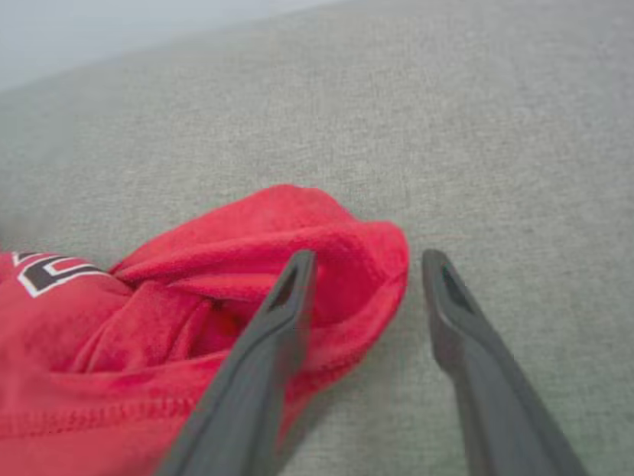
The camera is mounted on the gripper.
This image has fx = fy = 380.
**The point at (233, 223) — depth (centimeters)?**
approximately 14.6cm

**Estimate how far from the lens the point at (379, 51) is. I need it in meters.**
approximately 0.238m

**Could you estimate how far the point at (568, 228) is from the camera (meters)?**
approximately 0.137m

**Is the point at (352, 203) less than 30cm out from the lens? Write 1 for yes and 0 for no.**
1

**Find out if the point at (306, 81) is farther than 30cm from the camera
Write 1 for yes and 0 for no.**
0

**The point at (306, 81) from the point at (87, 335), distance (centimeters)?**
approximately 18.3cm

